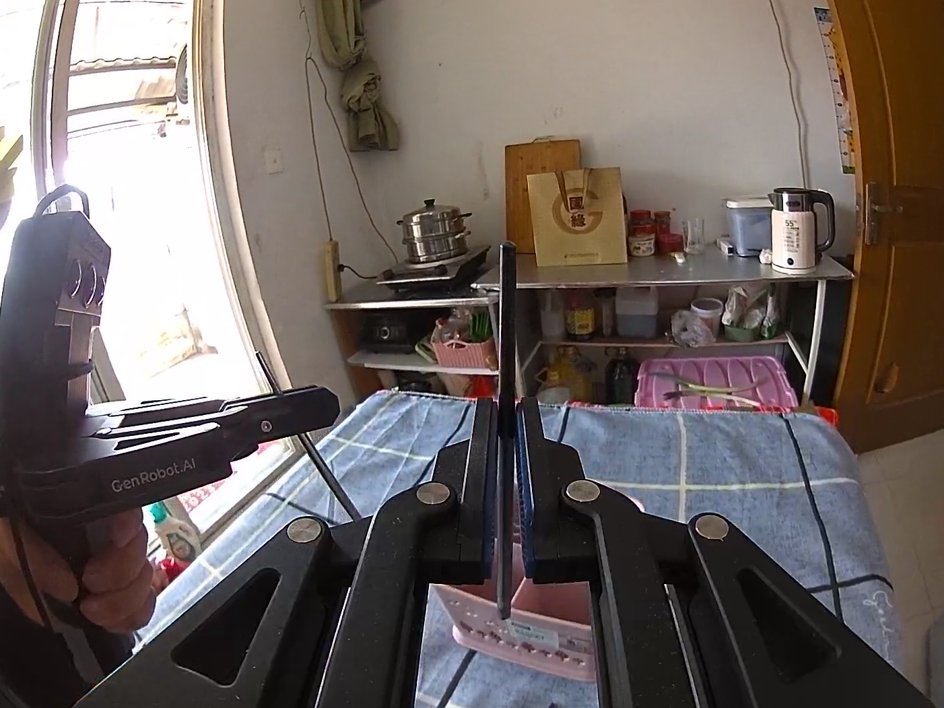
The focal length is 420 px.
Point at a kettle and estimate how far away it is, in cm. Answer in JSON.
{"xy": [798, 251], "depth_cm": 94.1}
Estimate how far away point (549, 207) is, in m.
1.342
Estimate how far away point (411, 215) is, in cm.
148.1
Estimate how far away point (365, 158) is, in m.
1.718
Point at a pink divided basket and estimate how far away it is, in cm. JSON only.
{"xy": [760, 372], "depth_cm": 122.2}
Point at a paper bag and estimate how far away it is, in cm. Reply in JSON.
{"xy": [577, 208], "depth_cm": 131.8}
